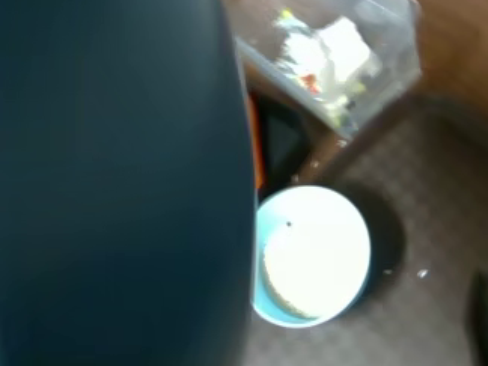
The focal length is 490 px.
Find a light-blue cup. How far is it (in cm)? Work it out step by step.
Position in the image: (305, 204)
Edge pixels: (308, 325), (315, 187)
Apparent span = sqrt((315 - 308)**2 + (325 - 187)**2) = 138 px
Physical span ~ 11.8 cm
Depth = focal length * physical span / apparent span = 490 * 11.8 / 138 = 41.9 cm
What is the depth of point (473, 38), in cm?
50.4
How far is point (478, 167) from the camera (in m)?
0.436
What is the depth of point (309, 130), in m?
0.527
